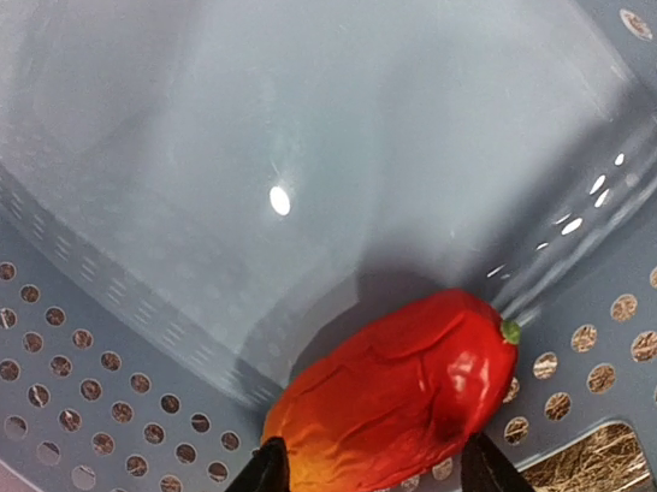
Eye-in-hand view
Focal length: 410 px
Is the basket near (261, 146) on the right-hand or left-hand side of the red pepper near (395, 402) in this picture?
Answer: Left
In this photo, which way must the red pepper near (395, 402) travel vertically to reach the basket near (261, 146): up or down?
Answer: Up
